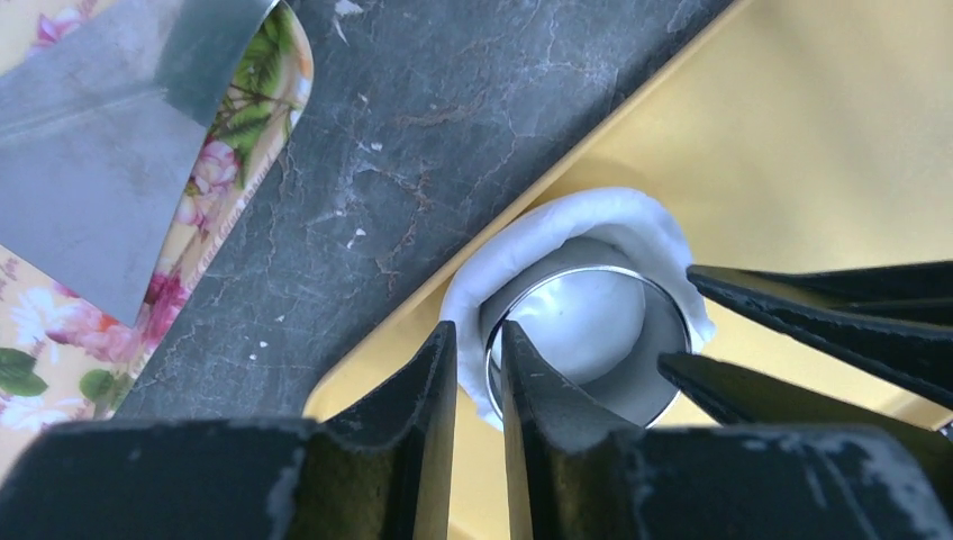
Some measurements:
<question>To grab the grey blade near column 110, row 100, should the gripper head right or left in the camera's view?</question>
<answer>left</answer>
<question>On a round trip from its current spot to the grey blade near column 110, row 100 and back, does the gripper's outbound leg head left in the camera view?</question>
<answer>yes</answer>
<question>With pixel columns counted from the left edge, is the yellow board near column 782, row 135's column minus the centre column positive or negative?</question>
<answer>positive</answer>
